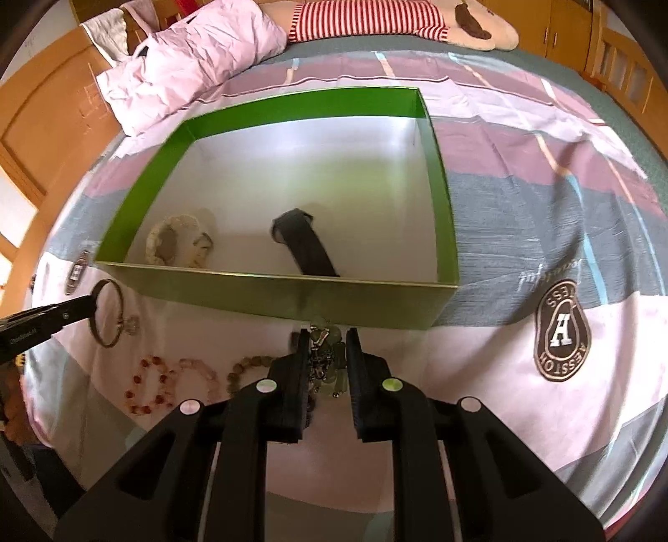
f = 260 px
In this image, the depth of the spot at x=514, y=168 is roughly 21.4 cm.
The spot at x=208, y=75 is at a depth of 44.6 cm.
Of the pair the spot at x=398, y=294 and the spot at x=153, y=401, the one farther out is the spot at x=153, y=401.
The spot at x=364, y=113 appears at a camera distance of 22.1 cm.
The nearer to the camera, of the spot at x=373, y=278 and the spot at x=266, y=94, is the spot at x=373, y=278.
